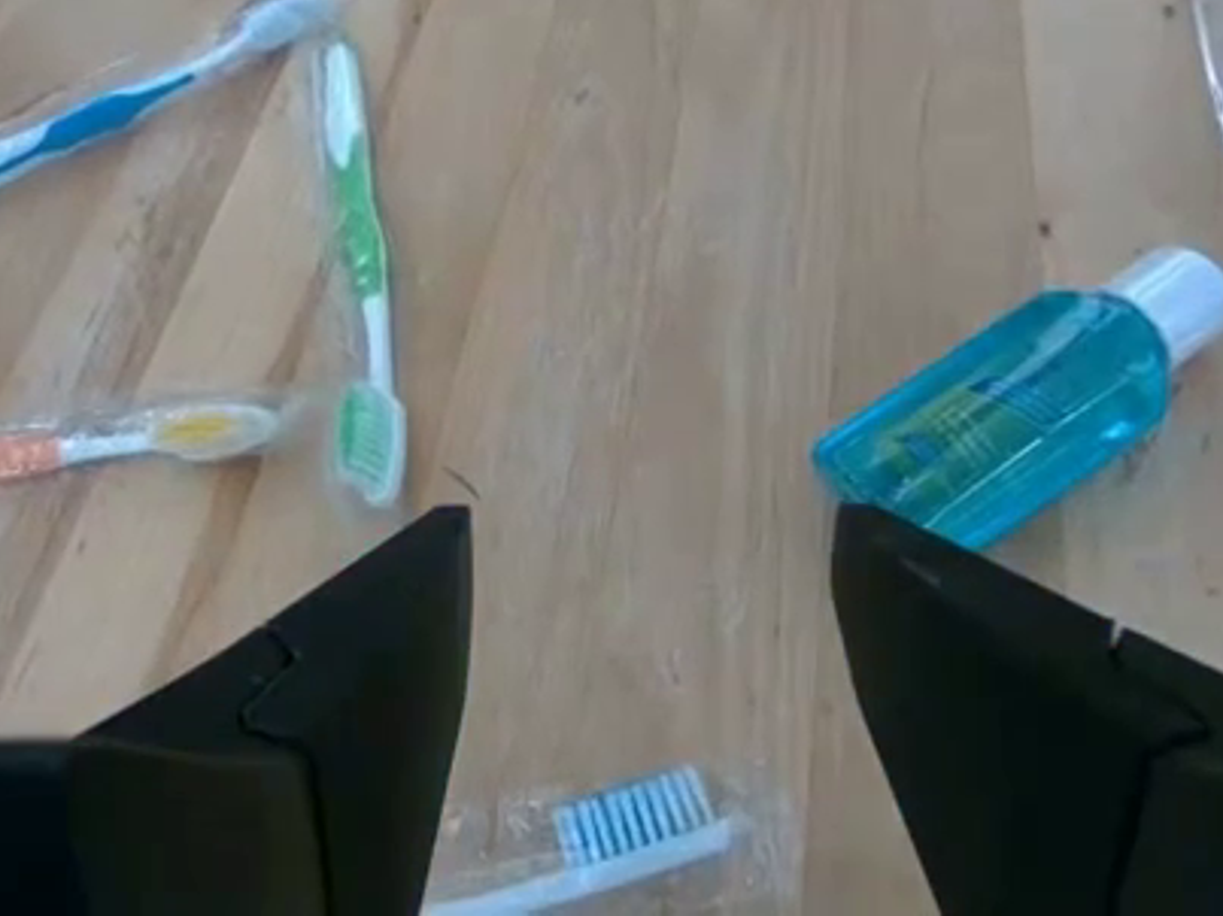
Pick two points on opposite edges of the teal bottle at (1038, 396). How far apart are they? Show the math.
Physical size ≈ 3.5 cm
Opposite edges: (990, 325), (1088, 471)
Apparent size = sqrt((1088 - 990)^2 + (471 - 325)^2) = 176 px
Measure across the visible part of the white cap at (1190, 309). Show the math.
Physical size ≈ 2.1 cm
Opposite edges: (1145, 258), (1215, 338)
Apparent size = sqrt((1215 - 1145)^2 + (338 - 258)^2) = 106 px
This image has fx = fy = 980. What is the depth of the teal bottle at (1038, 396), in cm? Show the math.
Distance = focal length * physical size / apparent size = 980 * 3.5 / 176 = 19.5 cm
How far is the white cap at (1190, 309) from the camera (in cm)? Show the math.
Distance = focal length * physical size / apparent size = 980 * 2.1 / 106 = 19.4 cm
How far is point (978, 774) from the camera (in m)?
0.076
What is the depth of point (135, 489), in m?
0.253
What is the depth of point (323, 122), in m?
0.314
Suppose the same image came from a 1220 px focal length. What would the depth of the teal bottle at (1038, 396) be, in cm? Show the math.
Distance = focal length * physical size / apparent size = 1220 * 3.5 / 176 = 24.3 cm
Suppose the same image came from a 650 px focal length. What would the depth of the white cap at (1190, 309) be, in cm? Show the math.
Distance = focal length * physical size / apparent size = 650 * 2.1 / 106 = 12.9 cm
